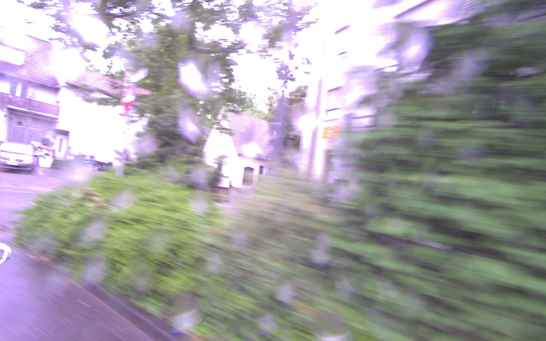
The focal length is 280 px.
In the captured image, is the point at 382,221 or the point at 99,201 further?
the point at 99,201

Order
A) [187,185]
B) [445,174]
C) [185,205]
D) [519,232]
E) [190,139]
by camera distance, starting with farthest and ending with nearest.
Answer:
[190,139]
[187,185]
[185,205]
[445,174]
[519,232]

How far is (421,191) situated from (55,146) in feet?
106

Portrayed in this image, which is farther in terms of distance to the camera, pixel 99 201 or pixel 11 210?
pixel 11 210

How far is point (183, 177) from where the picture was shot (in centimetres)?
526

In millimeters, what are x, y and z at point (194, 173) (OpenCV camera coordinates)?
(-1695, -103, 5989)

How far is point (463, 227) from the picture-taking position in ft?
4.86

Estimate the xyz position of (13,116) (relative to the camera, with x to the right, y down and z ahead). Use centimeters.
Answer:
(-2199, -498, 2366)

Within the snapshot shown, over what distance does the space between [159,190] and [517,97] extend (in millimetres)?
4218

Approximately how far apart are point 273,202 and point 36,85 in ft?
103

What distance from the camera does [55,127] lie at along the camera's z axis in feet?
83.2

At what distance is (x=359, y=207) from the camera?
2.42 metres

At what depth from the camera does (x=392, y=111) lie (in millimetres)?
2394

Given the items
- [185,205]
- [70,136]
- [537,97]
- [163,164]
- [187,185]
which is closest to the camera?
[537,97]

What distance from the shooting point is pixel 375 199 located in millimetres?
2063

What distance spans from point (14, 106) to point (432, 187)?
32086mm

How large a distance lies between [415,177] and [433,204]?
0.62 feet

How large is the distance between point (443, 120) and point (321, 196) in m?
1.26

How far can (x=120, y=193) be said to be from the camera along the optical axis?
13.9 feet

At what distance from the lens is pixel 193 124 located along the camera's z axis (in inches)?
291

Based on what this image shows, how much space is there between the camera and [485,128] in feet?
6.05

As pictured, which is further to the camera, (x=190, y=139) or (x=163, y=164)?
(x=190, y=139)

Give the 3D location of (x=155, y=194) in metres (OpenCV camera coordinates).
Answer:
(-1.64, 0.22, 3.88)
